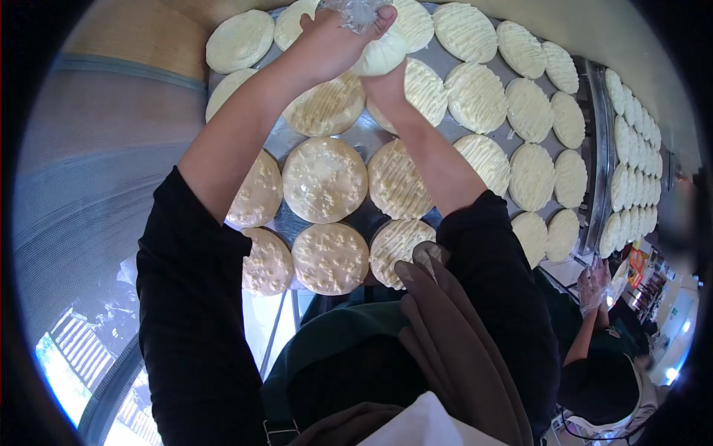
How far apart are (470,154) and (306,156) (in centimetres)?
29.4

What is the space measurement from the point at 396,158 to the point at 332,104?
144mm

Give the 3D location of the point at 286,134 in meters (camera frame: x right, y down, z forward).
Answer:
(-0.132, -0.161, 0.366)

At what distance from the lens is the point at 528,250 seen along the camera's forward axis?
16.74 inches

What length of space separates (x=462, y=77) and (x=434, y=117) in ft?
0.360

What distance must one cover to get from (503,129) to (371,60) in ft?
1.154

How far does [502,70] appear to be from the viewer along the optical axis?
1.083 feet

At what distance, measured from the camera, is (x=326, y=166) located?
368 mm

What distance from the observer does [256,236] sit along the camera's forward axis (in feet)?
1.278

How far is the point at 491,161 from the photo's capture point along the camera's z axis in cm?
37.9

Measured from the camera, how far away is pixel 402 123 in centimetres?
27.2

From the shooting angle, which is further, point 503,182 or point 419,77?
point 503,182

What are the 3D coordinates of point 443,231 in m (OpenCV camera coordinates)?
(0.121, 0.009, 0.320)

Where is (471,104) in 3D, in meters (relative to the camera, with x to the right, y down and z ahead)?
(0.208, -0.227, 0.349)

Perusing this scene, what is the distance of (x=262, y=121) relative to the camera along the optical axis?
146 millimetres

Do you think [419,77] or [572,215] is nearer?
[419,77]

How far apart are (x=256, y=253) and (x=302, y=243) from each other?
0.309 ft

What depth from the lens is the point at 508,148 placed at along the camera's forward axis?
0.390 m

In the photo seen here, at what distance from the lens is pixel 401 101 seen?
0.263 m

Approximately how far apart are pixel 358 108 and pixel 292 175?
0.525ft
